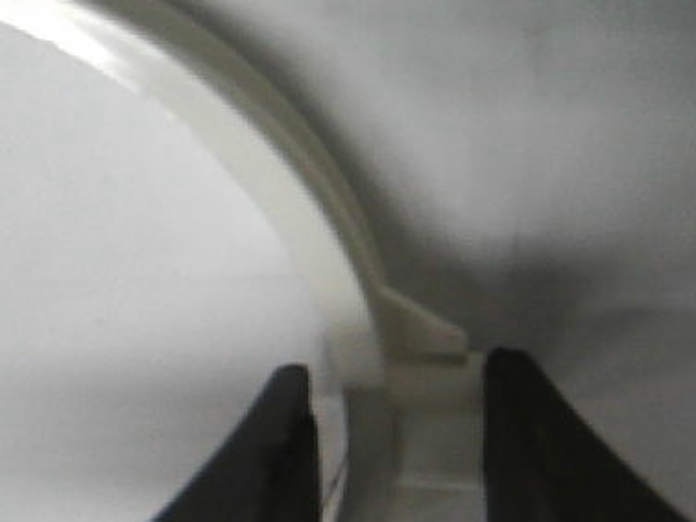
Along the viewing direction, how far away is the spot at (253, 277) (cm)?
13.1 cm

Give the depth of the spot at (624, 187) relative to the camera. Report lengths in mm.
122 mm

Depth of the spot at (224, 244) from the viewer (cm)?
12.9 cm

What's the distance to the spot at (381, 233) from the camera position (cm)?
12.7 cm

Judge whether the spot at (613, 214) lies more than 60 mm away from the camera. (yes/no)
yes

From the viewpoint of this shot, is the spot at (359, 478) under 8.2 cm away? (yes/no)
no

